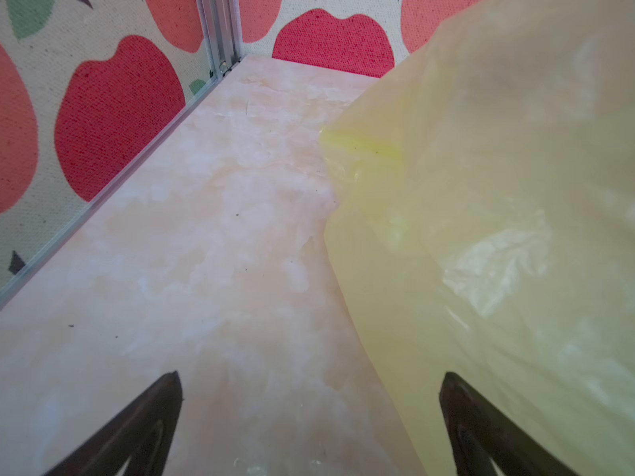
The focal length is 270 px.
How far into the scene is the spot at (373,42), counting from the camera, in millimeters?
It's roughly 359 mm from the lens.
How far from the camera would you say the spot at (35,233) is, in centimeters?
21.4 cm.
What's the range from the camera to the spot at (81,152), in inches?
Somewhere near 9.3 in.
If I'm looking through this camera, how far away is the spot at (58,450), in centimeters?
The camera is 11.7 cm from the spot at (58,450).
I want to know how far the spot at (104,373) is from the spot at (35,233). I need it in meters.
My estimate is 0.164 m.
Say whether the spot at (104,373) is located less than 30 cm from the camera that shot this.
yes
